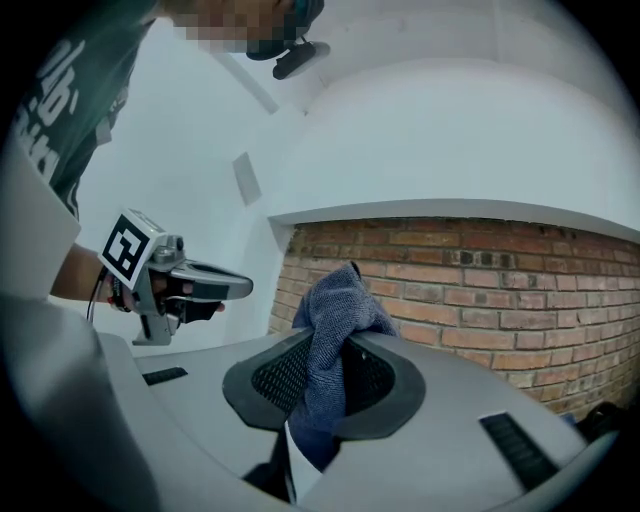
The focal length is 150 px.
In terms of distance from the camera, does the spot at pixel 447,310 exceed the cloth at 336,306? True or false?
Answer: true
Looking at this photo, what's the depth of the spot at pixel 269,127? Reply in plain English.
Answer: It's 26.8 inches away.
Give me the direct distance from the cloth at 336,306 to the spot at pixel 269,127. Reply in plain English.
Answer: Around 39.8 inches, point to point.
